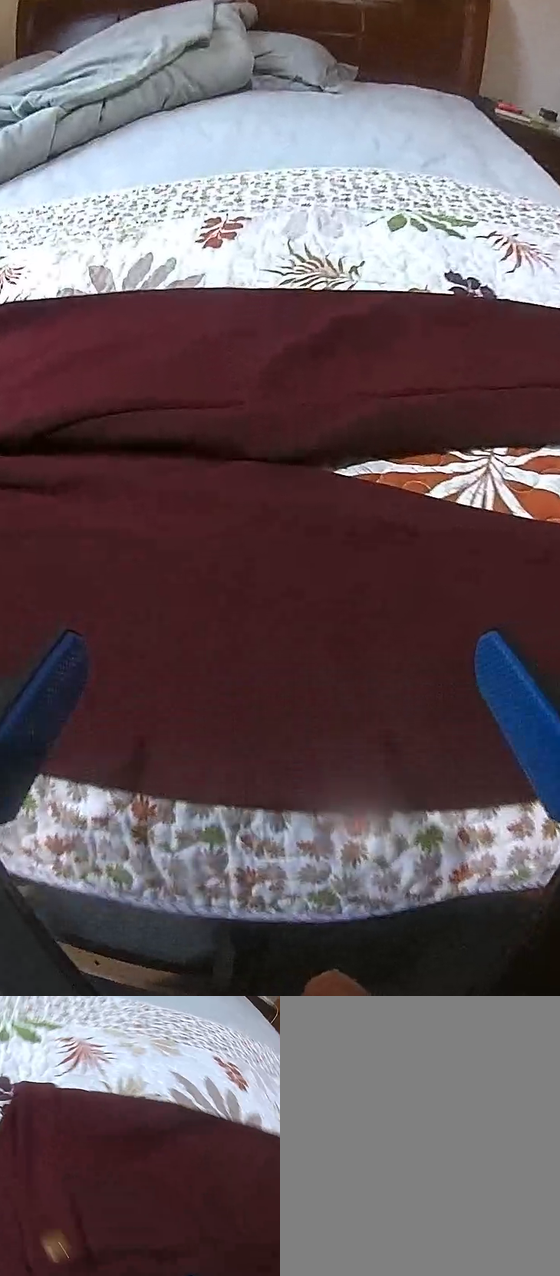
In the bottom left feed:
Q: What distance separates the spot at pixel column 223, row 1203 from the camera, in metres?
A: 0.251 m
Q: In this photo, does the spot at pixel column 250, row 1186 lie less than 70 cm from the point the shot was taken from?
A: Yes
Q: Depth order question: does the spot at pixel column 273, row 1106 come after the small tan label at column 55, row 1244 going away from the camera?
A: Yes
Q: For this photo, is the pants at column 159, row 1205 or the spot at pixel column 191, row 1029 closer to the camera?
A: The pants at column 159, row 1205
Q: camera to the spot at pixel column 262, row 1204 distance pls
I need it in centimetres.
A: 27.4 cm
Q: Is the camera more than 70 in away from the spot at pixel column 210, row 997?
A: No
